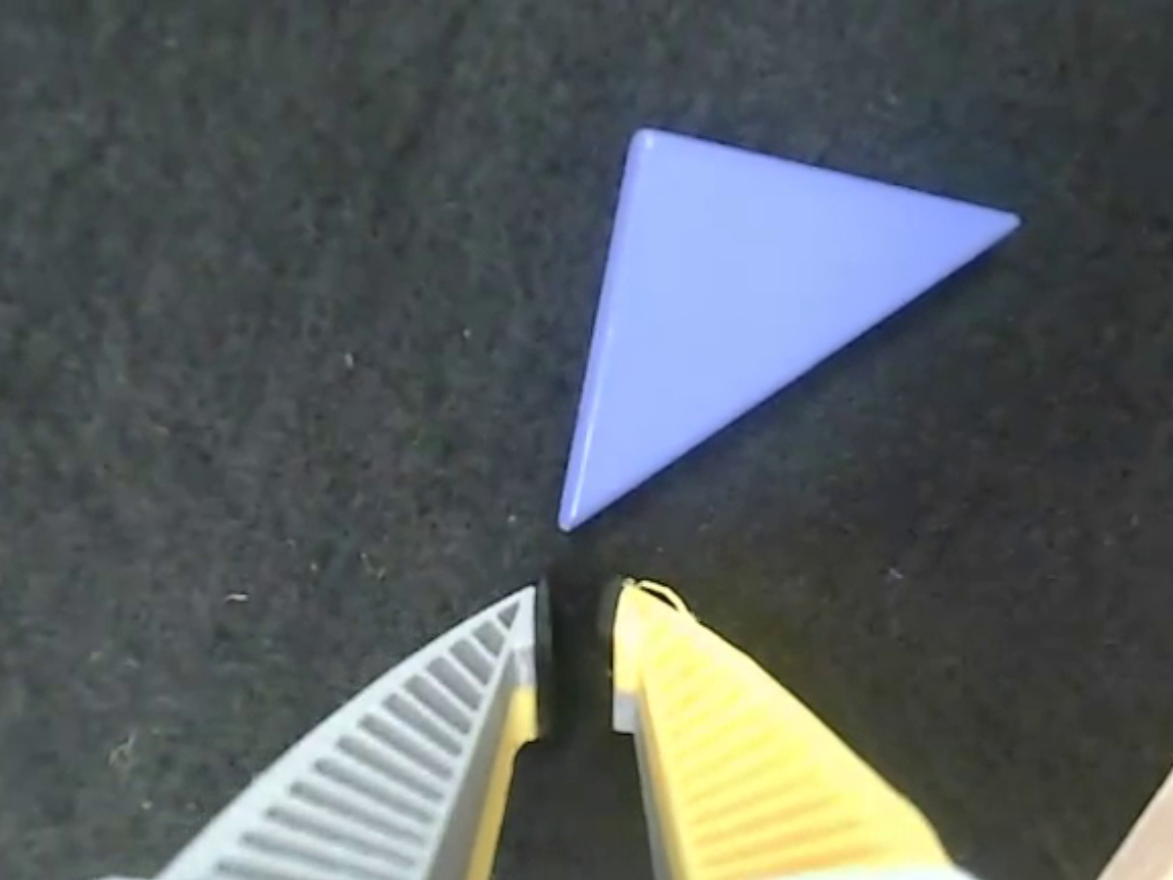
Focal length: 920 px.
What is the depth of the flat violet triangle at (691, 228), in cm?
11.1
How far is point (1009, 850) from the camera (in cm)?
13.5
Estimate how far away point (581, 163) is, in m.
0.115
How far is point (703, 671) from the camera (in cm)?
10.5
